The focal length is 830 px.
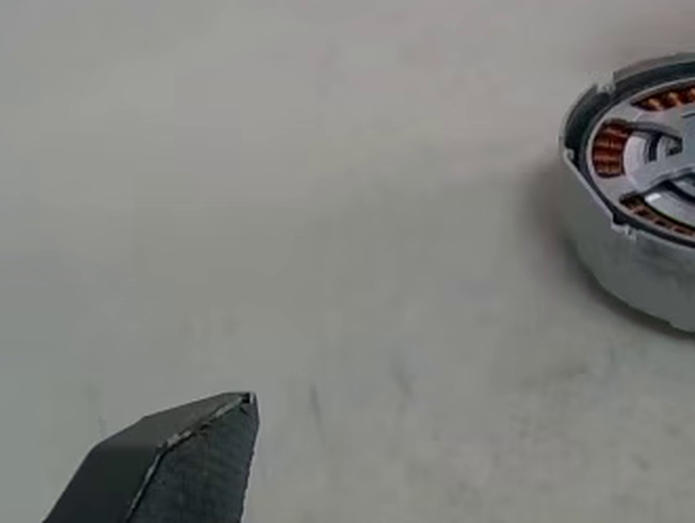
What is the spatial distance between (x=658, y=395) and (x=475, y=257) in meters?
0.065

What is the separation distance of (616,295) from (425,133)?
9.6 cm

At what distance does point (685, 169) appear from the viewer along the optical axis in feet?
0.644

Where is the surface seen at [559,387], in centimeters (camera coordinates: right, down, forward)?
(4.8, 2.9, 18.5)

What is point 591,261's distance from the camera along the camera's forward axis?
0.200 meters

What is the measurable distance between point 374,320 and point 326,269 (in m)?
0.025

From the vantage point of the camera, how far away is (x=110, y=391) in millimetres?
208

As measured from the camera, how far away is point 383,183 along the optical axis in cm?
25.3

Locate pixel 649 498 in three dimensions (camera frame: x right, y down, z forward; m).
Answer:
(0.061, 0.048, 0.159)

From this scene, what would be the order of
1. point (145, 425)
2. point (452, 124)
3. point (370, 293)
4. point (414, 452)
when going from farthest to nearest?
point (452, 124) > point (370, 293) > point (414, 452) > point (145, 425)

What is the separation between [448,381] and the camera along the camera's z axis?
19.2 centimetres

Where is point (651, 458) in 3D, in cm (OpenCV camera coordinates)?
(6.4, 4.1, 16.6)

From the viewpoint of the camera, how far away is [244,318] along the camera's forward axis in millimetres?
220

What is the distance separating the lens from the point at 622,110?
217mm

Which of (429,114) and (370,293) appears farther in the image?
(429,114)

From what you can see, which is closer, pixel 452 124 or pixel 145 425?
pixel 145 425

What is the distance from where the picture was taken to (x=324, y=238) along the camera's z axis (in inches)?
9.39

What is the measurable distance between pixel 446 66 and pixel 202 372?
0.149m

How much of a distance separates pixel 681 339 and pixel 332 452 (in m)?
0.086

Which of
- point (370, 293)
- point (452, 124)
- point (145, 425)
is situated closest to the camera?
point (145, 425)

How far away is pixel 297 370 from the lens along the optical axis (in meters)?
0.203

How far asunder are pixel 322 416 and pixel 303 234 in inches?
2.61
